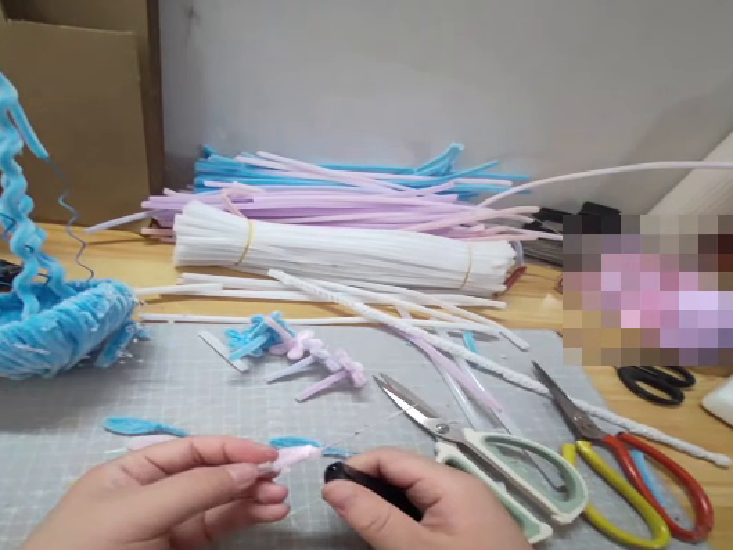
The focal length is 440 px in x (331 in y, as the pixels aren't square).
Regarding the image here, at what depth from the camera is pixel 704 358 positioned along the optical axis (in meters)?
0.42

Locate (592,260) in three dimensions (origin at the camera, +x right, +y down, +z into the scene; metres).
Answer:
(0.217, -0.012, 0.482)

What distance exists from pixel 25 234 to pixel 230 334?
149mm

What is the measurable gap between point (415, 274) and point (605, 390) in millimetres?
210

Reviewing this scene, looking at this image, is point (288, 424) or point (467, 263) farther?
point (467, 263)

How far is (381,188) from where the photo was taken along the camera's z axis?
0.49m

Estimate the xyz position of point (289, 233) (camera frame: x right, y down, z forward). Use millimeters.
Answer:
(-68, -46, 400)

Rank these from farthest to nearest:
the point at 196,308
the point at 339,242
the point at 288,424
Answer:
the point at 339,242
the point at 196,308
the point at 288,424

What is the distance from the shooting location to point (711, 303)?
0.43 m

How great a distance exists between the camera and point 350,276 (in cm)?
39.9

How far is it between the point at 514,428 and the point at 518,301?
20.1 centimetres

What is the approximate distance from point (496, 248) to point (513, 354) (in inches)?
4.96

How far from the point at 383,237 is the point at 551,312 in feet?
0.66

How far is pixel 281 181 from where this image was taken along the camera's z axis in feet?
1.54

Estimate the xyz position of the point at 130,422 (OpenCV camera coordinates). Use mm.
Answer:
(-148, 119, 241)

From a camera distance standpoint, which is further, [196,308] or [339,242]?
[339,242]

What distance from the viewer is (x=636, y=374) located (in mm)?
388

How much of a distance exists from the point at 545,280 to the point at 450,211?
0.15 metres

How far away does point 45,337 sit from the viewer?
0.688 ft

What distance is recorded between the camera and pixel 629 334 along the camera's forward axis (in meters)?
0.45

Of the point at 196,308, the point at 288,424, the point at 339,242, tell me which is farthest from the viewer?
the point at 339,242

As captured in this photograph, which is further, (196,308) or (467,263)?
(467,263)

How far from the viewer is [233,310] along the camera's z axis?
0.36m
